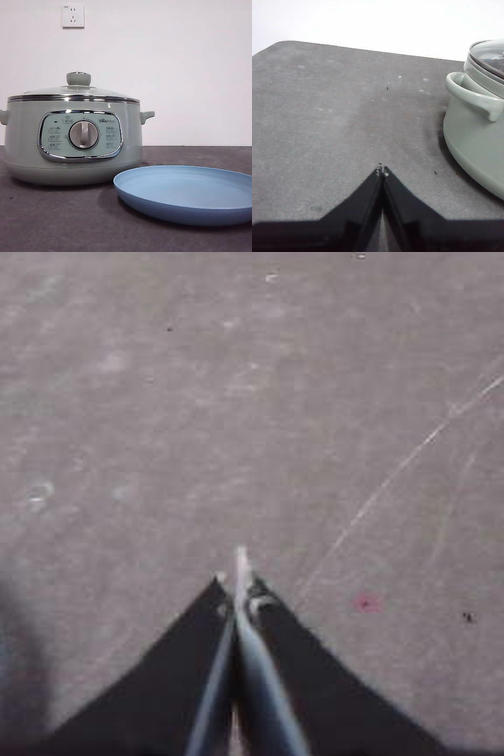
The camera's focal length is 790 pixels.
the surface at (342, 577) depth estimate (metres):
0.320
measured depth of the surface at (41, 416) (metres):
0.431
the surface at (37, 499) depth from viewpoint (metres):
0.369
